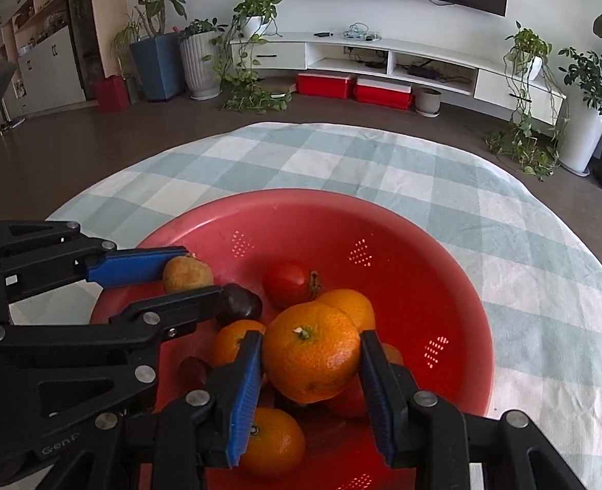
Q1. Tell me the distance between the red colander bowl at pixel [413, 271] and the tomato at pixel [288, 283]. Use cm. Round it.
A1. roughly 7 cm

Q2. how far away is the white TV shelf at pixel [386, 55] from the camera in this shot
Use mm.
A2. roughly 1594 mm

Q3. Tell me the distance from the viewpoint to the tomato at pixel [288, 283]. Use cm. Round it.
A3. roughly 19 cm

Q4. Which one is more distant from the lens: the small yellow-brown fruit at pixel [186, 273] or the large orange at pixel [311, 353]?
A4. the small yellow-brown fruit

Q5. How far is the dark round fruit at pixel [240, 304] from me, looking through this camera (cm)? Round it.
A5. roughly 18 cm

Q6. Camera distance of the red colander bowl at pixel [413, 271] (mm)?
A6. roughly 172 mm

